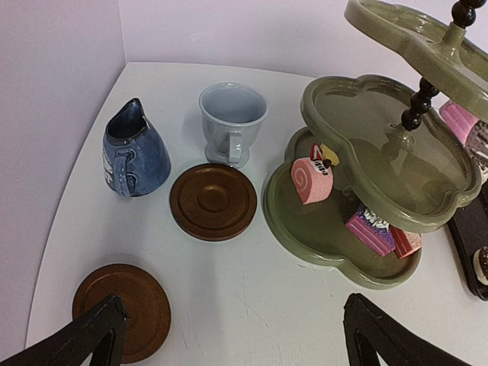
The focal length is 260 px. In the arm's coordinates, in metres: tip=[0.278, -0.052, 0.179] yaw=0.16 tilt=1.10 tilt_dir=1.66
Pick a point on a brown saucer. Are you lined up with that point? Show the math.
Brown saucer: pixel (214, 201)
Going straight down, the gripper lands at: (211, 334)
Error right in the picture ≈ -0.005 m
Error up in the picture ≈ 0.159 m
Picture right, in the arm's axes = (cos(yaw), sin(yaw)) = (cos(0.16), sin(0.16)) = (0.987, 0.159)
Picture up, in the arm's axes = (-sin(yaw), cos(yaw)) = (-0.159, 0.987)
Move = error right × picture right + error up × picture up = -0.005 × (0.987, 0.159) + 0.159 × (-0.159, 0.987) = (-0.030, 0.156) m
Target = tip + move = (0.278, -0.052) + (-0.030, 0.156) = (0.248, 0.104) m
Distance to move = √((-0.030)² + 0.156²) = 0.159 m
Lined up (within 0.02 m)? 0.159 ≥ 0.02, so no
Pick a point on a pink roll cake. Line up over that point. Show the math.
Pink roll cake: pixel (313, 178)
Going straight down, the gripper lands at: (211, 334)
Error right in the picture ≈ 0.111 m
Error up in the picture ≈ 0.175 m
Picture right, in the arm's axes = (cos(yaw), sin(yaw)) = (cos(0.16), sin(0.16)) = (0.987, 0.159)
Picture up, in the arm's axes = (-sin(yaw), cos(yaw)) = (-0.159, 0.987)
Move = error right × picture right + error up × picture up = 0.111 × (0.987, 0.159) + 0.175 × (-0.159, 0.987) = (0.082, 0.190) m
Target = tip + move = (0.278, -0.052) + (0.082, 0.190) = (0.360, 0.138) m
Distance to move = √(0.082² + 0.190²) = 0.207 m
Lined up to begin with (within 0.02 m)? 0.207 ≥ 0.02, so no
